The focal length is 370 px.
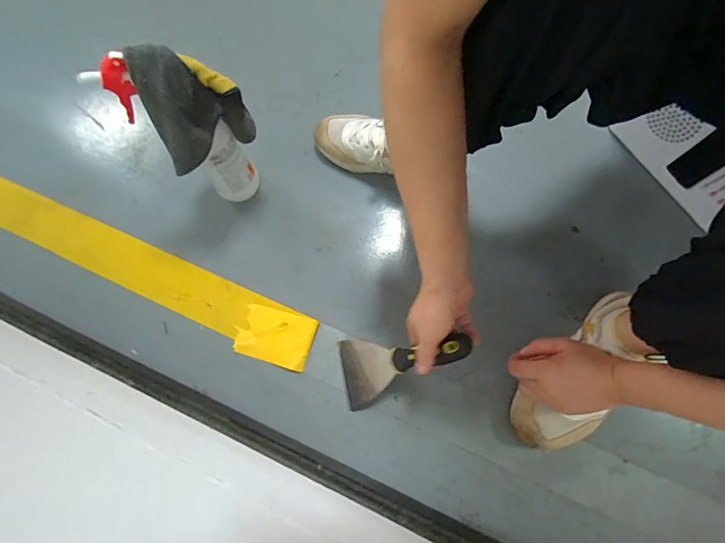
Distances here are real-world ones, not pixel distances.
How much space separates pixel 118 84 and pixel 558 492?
71.4 centimetres

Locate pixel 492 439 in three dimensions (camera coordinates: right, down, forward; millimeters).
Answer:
(175, 227, 501)

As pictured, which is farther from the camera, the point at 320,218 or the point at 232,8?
the point at 232,8

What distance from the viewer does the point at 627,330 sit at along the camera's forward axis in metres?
0.426

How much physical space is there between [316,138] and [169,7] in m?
0.413

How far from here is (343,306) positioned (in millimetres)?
560

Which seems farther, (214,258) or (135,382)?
(214,258)

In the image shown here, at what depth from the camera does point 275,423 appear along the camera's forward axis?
0.515m

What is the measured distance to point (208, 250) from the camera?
0.598 metres

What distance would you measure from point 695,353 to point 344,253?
1.409 ft

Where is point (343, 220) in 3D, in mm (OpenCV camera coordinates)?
(-31, -83, 605)

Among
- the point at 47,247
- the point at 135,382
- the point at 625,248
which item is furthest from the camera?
the point at 47,247

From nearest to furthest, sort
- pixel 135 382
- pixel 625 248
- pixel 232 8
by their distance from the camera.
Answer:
pixel 135 382 → pixel 625 248 → pixel 232 8

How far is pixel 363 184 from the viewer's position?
2.042ft

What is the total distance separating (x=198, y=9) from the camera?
0.723 meters

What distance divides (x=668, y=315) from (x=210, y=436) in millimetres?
491

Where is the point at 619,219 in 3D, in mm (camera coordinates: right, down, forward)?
(394, -79, 560)

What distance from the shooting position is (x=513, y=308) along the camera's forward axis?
56.2 cm

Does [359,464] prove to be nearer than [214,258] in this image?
Yes

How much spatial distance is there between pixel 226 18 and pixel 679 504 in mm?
1097

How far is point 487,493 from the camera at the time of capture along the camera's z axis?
479 millimetres

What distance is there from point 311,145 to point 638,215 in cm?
53.6

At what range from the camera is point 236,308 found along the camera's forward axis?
1.876 ft
